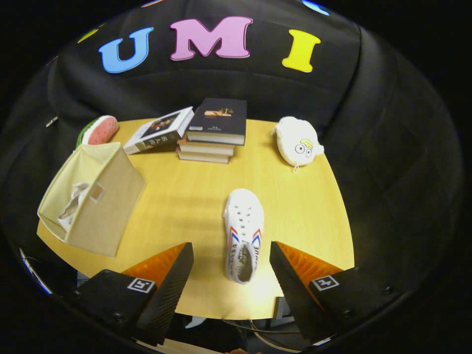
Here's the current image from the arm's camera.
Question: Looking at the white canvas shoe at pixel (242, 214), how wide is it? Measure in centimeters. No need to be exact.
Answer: Around 7 centimeters, I'd say.

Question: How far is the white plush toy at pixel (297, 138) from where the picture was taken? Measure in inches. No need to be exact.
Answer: About 18 inches from the camera.

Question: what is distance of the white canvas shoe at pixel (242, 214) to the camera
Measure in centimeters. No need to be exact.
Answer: That's 33 centimeters.

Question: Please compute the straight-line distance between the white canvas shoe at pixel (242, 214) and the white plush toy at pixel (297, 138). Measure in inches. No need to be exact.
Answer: Straight line: 12 inches.

